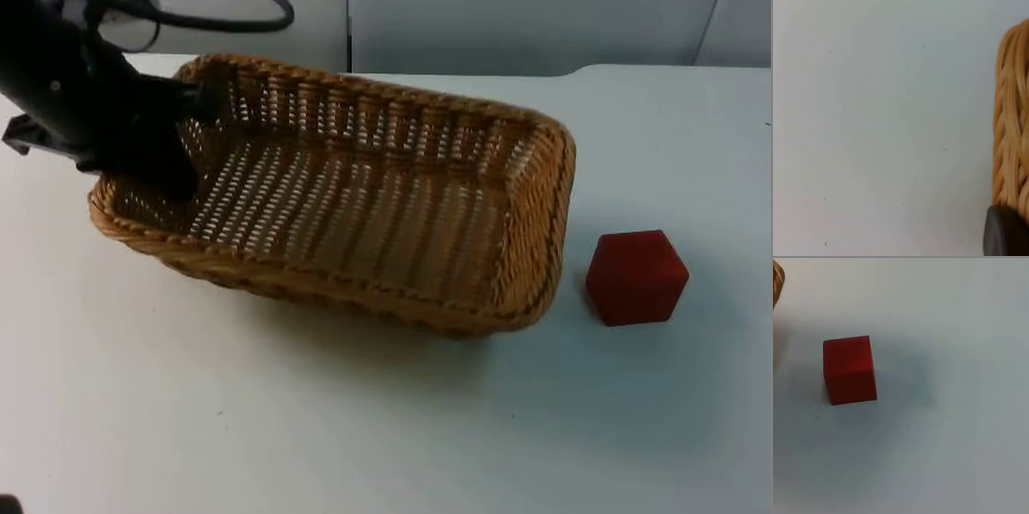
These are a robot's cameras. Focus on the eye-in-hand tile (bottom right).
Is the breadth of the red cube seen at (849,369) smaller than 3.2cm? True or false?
false

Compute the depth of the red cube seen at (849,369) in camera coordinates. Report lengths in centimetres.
46.0cm

